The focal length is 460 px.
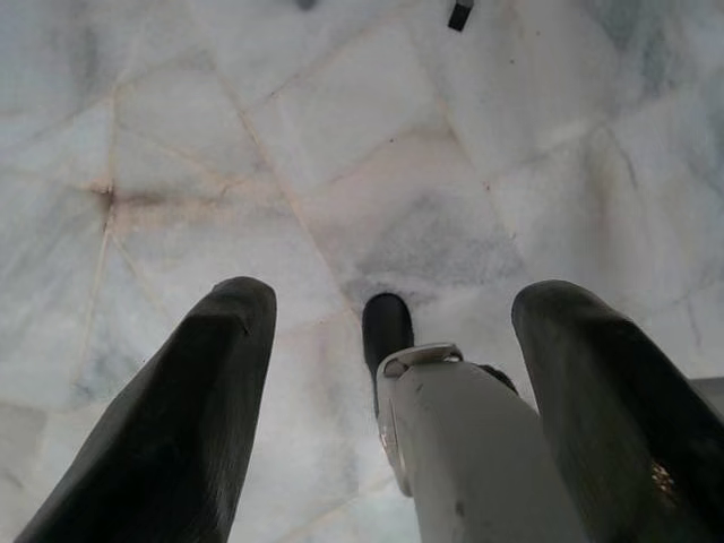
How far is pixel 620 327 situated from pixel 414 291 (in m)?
0.582

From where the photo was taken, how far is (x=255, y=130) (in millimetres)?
642

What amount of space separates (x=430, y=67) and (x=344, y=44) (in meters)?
0.124

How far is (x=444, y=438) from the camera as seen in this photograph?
18.1 cm

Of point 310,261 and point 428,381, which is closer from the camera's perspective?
point 428,381

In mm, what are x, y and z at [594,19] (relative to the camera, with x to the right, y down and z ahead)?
(326, -358, 655)

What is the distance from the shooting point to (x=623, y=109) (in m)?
0.662

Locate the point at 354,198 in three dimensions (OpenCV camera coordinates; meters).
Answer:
(-0.017, -0.101, 0.649)

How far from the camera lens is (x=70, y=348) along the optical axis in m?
0.646

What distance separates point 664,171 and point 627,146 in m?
0.067

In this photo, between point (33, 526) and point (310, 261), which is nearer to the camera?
point (33, 526)

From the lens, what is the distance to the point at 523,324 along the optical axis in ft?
0.337

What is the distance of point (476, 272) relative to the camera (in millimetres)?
660

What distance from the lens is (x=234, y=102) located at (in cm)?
64.0

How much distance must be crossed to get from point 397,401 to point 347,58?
20.76 inches

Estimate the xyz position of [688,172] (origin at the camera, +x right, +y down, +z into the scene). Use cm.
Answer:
(47.2, -14.3, 67.1)

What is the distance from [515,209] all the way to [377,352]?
28.3cm

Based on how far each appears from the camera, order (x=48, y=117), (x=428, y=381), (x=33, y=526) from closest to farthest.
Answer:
(x=33, y=526)
(x=428, y=381)
(x=48, y=117)

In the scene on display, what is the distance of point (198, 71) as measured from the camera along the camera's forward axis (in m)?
0.637

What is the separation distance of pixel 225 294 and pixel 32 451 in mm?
763

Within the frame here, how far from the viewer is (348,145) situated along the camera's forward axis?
0.646m

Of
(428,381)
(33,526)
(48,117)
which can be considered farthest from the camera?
(48,117)
